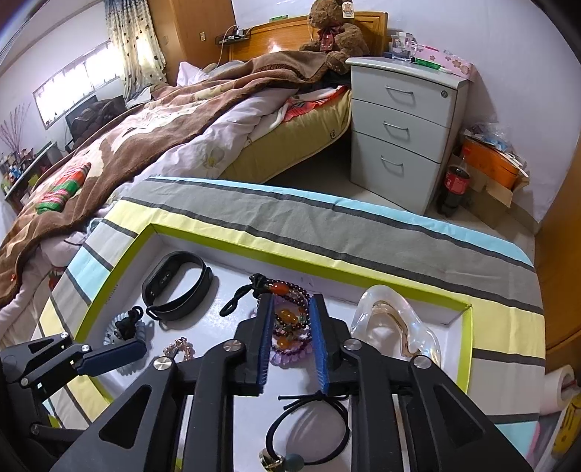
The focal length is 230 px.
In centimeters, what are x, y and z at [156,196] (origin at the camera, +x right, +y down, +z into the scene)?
(-19.1, -5.9, 28.5)

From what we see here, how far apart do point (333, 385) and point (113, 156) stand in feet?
2.766

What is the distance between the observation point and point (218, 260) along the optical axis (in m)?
0.186

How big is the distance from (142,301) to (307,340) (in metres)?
0.153

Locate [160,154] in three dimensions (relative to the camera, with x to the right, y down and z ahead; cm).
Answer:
(-34.1, -21.8, 50.7)

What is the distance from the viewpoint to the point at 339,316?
0.490 feet

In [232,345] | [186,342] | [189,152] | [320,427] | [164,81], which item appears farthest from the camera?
[164,81]

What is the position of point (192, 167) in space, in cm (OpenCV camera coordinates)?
(-23.1, -16.5, 49.3)

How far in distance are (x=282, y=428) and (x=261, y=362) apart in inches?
3.08

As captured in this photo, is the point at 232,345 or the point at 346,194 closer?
the point at 232,345

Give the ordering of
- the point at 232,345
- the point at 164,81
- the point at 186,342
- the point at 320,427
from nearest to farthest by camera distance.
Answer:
the point at 232,345 < the point at 320,427 < the point at 186,342 < the point at 164,81

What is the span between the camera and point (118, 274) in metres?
0.166

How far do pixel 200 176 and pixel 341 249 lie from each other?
0.440 metres

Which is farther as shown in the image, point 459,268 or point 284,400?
point 459,268

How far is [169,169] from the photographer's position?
1.519 feet

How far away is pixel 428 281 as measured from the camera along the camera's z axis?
15.8cm

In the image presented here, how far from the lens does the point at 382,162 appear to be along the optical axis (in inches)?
32.72

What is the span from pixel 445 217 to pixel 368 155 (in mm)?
425

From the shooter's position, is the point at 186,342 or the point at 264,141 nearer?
the point at 186,342

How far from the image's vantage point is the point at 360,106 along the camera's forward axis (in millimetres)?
733

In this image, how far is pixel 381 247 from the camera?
18.4 cm

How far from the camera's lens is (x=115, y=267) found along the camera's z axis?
0.534 ft

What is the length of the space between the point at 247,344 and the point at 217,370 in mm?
19
